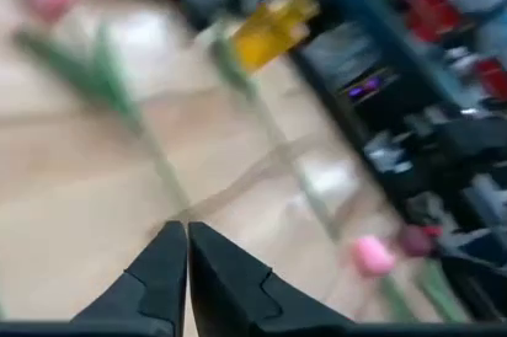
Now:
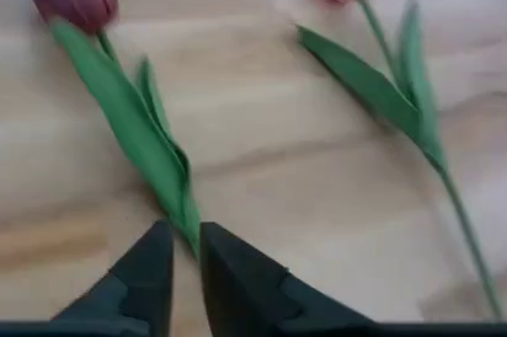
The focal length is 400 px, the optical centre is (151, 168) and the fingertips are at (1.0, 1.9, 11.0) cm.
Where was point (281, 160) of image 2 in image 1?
[10, 126]
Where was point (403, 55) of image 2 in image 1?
[97, 55]
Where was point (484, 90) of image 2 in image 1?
[161, 90]
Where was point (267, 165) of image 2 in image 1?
[0, 128]
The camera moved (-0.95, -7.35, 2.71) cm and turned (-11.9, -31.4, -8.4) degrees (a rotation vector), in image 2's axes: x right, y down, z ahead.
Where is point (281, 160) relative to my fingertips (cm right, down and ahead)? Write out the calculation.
In image 1: (10, 126)
Lens distortion: small
With the camera's turn undone = (10, 126) rotated by (11.9, 31.4, 8.4) degrees = (249, 36)
Shift in y = 36 - 160 = -124 px
Pixels from centre = 36 - 168 = -132 px
Depth = (focal length × move down - pixels from centre × move ahead) / shift = (400 × (-7.35) - (-132) × 2.71) / (-124) = (-2940 - (-357.72)) / (-124) = -2582.28 / (-124) = 20.8 cm
Right of the camera = (x - centre x) × depth / focal length = (281 - 151) × 20.8 / 400 = 6.8 cm
Down from the camera = (y - centre y) × depth / focal length = (160 - 168) × 20.8 / 400 = -0.4 cm
From the fingertips = (right, down, depth) - fingertips = (6.8, -0.4, 20.8) - (1.0, 1.9, 11.0) = (5.8, -2.3, 9.8) cm
Would closing now pinch that exact spot? no
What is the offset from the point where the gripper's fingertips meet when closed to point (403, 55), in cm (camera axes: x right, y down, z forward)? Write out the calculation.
In image 1: (97, 55)
Lens distortion: small
With the camera's turn undone = (97, 55) rotated by (11.9, 31.4, 8.4) degrees = (362, -51)
Shift in y = -51 - 55 = -106 px
Pixels from centre = -51 - 168 = -219 px
Depth = (focal length × move down - pixels from centre × move ahead) / shift = (400 × (-7.35) - (-219) × 2.71) / (-106) = (-2940 - (-593.49)) / (-106) = -2346.51 / (-106) = 22.1 cm
Right of the camera ≈ 14.1 cm
Down from the camera ≈ -6.3 cm
From the fingertips = (right, down, depth) - fingertips = (14.1, -6.3, 22.1) - (1.0, 1.9, 11.0) = (13.1, -8.2, 11.1) cm
Would closing now pinch that exact spot? no
